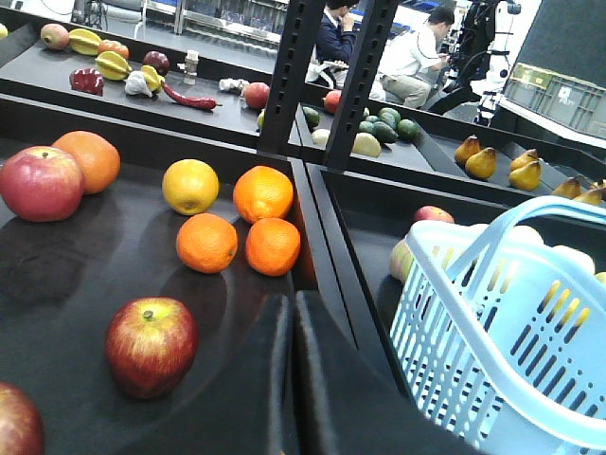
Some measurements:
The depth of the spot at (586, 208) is 361 mm.
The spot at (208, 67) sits 1564 mm from the camera.
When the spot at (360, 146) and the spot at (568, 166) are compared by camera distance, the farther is the spot at (568, 166).
